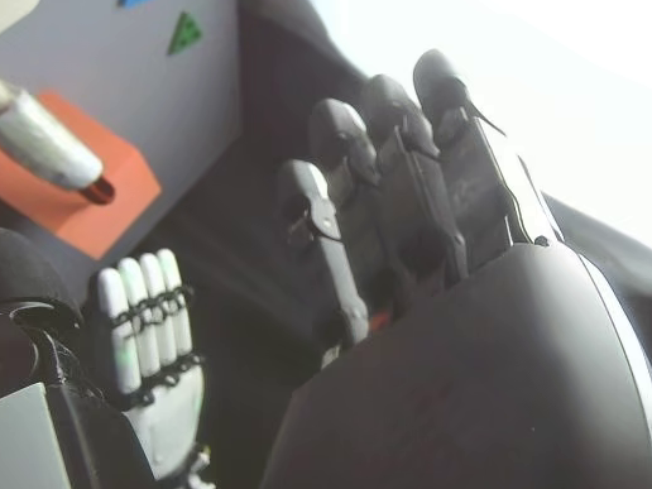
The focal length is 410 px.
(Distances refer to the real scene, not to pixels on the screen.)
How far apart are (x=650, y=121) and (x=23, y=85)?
0.60 meters

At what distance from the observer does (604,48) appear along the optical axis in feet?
1.26

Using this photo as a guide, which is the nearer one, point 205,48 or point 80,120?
point 80,120

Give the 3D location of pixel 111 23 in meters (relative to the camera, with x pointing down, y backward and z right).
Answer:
(-0.211, -0.429, -0.203)

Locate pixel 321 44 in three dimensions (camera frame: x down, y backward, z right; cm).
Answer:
(-27.4, -58.6, -0.5)

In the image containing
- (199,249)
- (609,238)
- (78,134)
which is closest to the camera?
(78,134)

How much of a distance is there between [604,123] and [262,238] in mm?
580

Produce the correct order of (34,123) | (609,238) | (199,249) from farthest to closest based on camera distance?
(199,249), (609,238), (34,123)

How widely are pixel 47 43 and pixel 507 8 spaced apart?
0.43 m

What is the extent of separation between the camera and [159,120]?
60.1cm

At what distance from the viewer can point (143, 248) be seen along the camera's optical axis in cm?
76.3

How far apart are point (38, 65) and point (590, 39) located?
510mm

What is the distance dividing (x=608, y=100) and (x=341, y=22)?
13.08 inches

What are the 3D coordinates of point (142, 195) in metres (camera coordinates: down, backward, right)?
(-0.051, -0.469, -0.191)

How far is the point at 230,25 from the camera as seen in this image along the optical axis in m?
0.60

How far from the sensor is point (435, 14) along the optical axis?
0.46m

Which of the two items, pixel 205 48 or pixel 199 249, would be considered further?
pixel 199 249

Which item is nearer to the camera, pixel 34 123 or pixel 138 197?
pixel 34 123

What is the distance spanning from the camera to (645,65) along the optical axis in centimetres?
37.3

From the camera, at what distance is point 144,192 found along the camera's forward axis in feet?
1.55

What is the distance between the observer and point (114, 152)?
16.09 inches

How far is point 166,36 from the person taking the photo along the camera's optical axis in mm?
506

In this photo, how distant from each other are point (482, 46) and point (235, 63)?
388 millimetres
